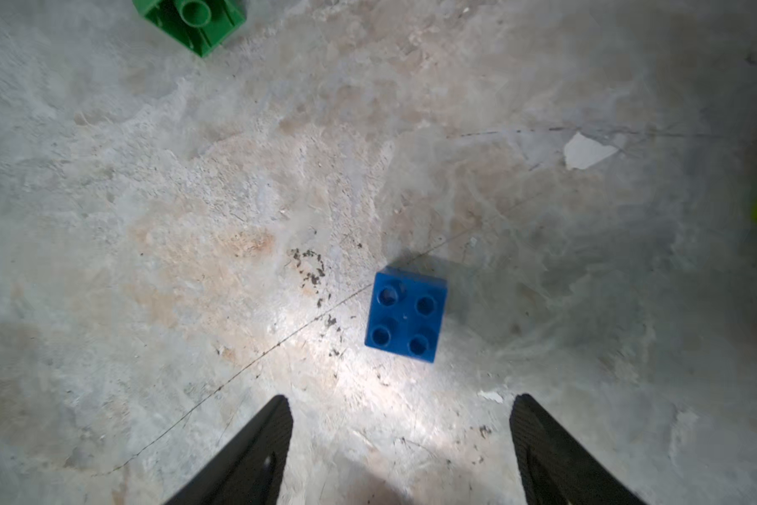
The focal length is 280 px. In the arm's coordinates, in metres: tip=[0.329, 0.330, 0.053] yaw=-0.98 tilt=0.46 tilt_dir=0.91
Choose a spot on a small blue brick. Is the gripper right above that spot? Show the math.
Small blue brick: at (408, 300)
Where the gripper would land: (410, 354)
Offset right in the picture ≈ 0.001 m
Offset up in the picture ≈ 0.029 m
Picture right, in the arm's axes = (cos(yaw), sin(yaw)) = (cos(-0.98), sin(-0.98)) = (0.557, -0.830)
Picture up, in the arm's axes = (-sin(yaw), cos(yaw)) = (0.830, 0.557)
Move = offset right × picture right + offset up × picture up = 0.001 × (0.557, -0.830) + 0.029 × (0.830, 0.557) = (0.025, 0.015) m
New position = tip + move = (0.329, 0.330) + (0.025, 0.015) = (0.354, 0.345) m
Distance to move = √(0.025² + 0.015²) = 0.029 m
Lined up (within 0.02 m)? 0.029 ≥ 0.02, so no
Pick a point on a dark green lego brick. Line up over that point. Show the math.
Dark green lego brick: at (200, 22)
Where the gripper would land: (410, 354)
Offset right in the picture ≈ -0.101 m
Offset up in the picture ≈ 0.151 m
Picture right, in the arm's axes = (cos(yaw), sin(yaw)) = (cos(-0.98), sin(-0.98)) = (0.557, -0.830)
Picture up, in the arm's axes = (-sin(yaw), cos(yaw)) = (0.830, 0.557)
Move = offset right × picture right + offset up × picture up = -0.101 × (0.557, -0.830) + 0.151 × (0.830, 0.557) = (0.069, 0.168) m
New position = tip + move = (0.329, 0.330) + (0.069, 0.168) = (0.398, 0.498) m
Distance to move = √(0.069² + 0.168²) = 0.182 m
Already lined up (within 0.02 m)? 0.182 ≥ 0.02, so no
